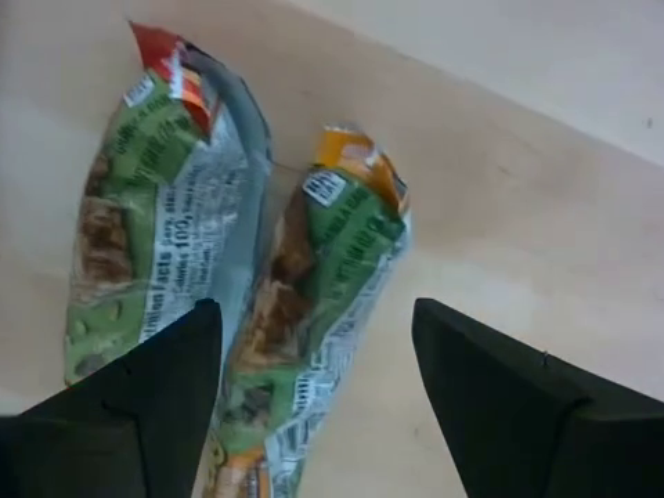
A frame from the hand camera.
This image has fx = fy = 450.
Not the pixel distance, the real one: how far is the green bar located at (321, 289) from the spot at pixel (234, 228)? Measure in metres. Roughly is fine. 0.03 m.
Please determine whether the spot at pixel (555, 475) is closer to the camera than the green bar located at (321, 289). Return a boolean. True
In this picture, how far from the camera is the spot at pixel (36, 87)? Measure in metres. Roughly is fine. 0.10 m.
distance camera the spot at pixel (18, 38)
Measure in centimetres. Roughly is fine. 10 cm.
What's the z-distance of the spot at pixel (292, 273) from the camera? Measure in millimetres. 100 mm.
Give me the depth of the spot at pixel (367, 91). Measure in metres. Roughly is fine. 0.11 m.
